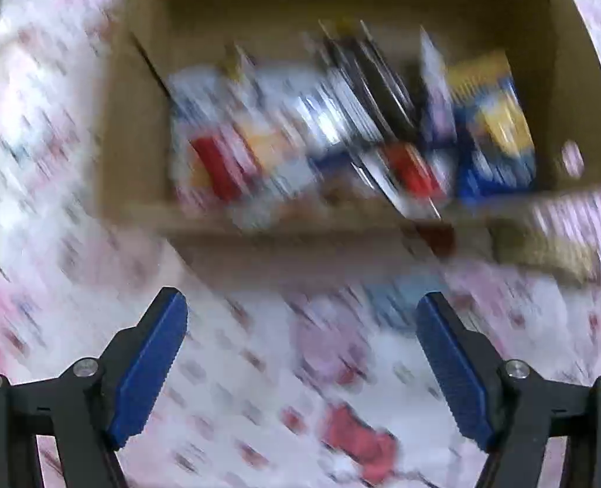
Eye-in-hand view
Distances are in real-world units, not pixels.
Can you estimate how far pixel column 155, row 182 is from pixel column 137, row 368?
13.4 centimetres

At what distance from the camera does the pink cartoon-print cloth near column 299, row 411 appear?
18.8 centimetres

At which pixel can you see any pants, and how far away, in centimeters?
can't see any pants

Give the depth of the snack packets near column 345, row 130 relative to the camera.
20.3 centimetres

Tell me the distance from the viewpoint to pixel column 524, row 7.
19.5 centimetres

